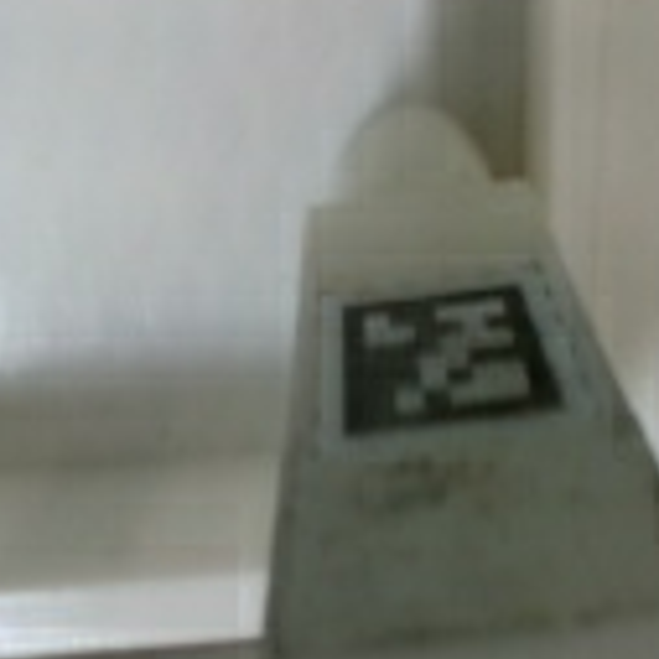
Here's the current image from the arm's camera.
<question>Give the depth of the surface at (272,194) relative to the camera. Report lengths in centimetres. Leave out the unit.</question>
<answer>14.1</answer>
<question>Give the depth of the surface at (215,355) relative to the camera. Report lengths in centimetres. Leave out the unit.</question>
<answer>14.7</answer>
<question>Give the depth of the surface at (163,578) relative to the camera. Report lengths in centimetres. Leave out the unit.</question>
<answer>14.7</answer>
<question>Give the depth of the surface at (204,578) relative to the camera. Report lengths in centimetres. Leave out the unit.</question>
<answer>14.7</answer>
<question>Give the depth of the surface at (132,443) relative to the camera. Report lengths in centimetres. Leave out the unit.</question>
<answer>15.1</answer>
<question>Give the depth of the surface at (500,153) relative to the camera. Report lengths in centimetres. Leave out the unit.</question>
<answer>13.7</answer>
